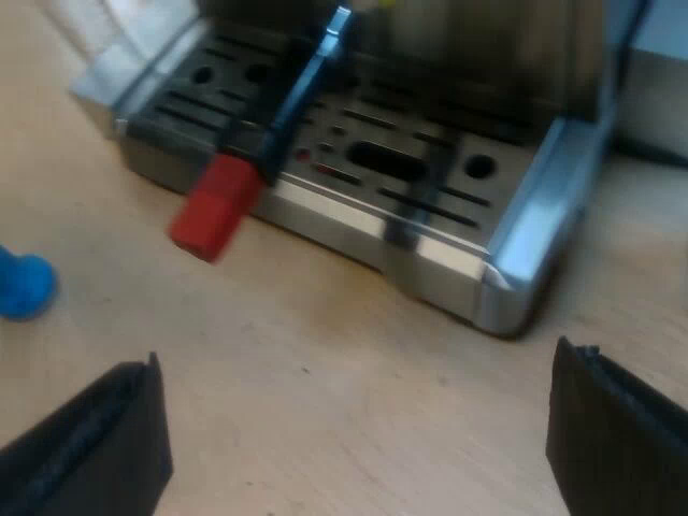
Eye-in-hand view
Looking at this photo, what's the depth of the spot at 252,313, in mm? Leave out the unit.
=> 433
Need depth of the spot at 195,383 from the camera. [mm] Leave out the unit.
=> 415
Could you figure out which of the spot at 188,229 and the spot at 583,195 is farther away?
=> spot at 583,195
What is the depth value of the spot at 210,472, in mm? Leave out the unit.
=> 382
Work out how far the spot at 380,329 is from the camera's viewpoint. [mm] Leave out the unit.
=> 407
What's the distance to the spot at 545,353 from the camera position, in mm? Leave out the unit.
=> 377
